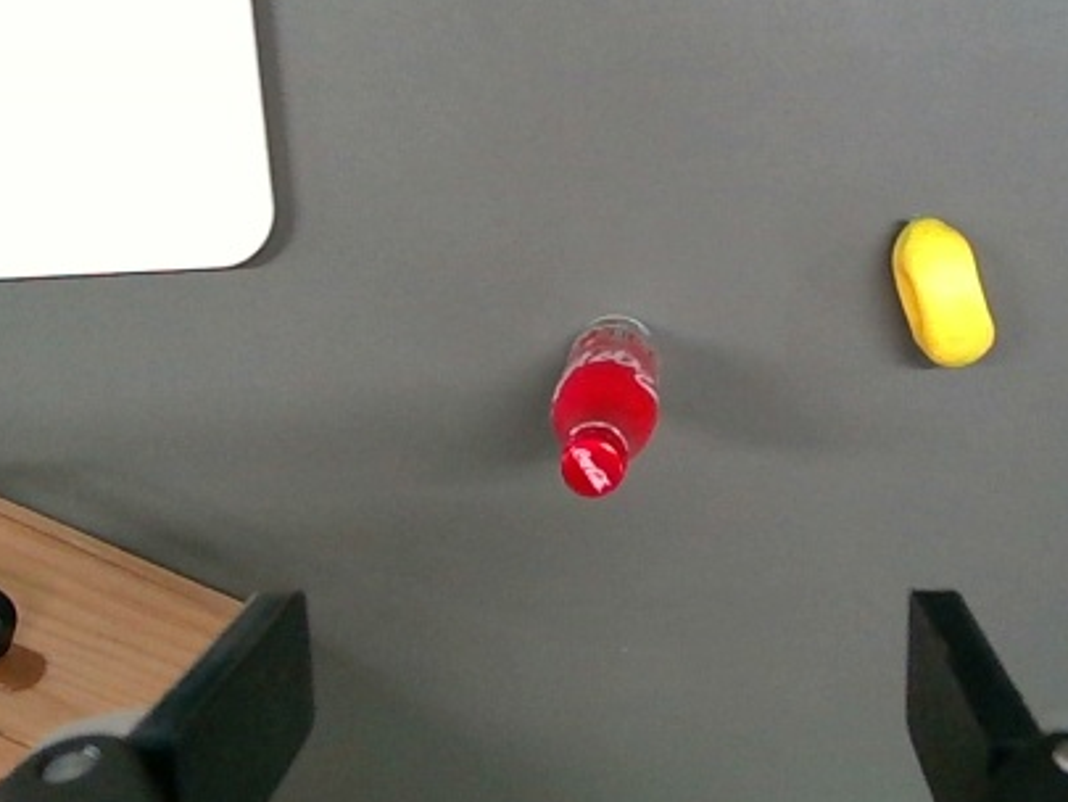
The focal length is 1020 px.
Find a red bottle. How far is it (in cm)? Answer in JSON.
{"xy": [605, 407], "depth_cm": 45.3}
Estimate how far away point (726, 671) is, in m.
0.632
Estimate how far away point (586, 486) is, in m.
0.422
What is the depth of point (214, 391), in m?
0.602
